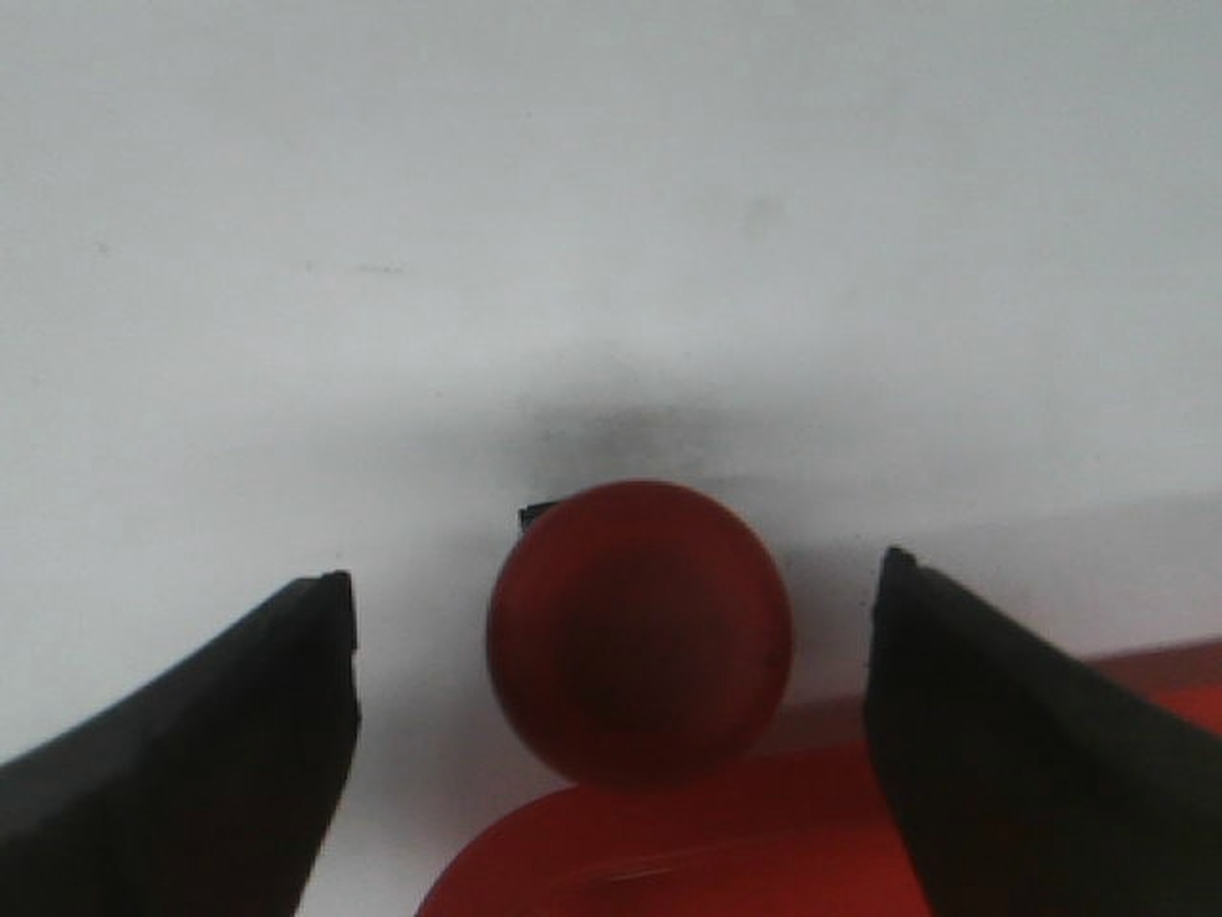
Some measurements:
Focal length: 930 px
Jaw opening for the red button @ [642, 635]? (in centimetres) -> Something like 3.9 centimetres.
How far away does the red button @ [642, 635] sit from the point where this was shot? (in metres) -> It's roughly 0.118 metres from the lens.
